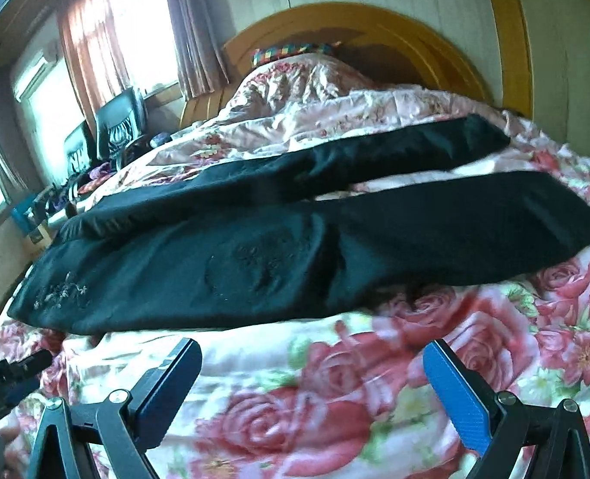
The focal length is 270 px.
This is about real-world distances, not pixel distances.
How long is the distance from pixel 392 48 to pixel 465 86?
588 mm

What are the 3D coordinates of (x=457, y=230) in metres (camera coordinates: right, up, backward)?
(0.145, 0.011, -0.207)

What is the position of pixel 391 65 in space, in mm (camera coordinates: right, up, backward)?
(608, 1172, -1395)

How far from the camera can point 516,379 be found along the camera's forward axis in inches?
4.12

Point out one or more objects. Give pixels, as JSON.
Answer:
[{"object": "curved wooden headboard", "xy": [357, 33]}]

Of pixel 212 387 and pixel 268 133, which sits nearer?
pixel 212 387

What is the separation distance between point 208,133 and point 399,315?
27.60 inches

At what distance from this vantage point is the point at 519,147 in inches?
11.38

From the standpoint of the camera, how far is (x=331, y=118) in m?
0.615

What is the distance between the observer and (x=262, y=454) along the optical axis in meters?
0.114

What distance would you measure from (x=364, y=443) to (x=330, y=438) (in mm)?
20

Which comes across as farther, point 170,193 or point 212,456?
point 170,193

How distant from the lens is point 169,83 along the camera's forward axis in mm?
1672

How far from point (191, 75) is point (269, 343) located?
1.949 metres

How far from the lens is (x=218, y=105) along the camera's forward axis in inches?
66.90

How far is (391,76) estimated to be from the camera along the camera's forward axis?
4.721 feet

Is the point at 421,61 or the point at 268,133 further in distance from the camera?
the point at 421,61

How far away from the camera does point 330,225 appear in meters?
0.267
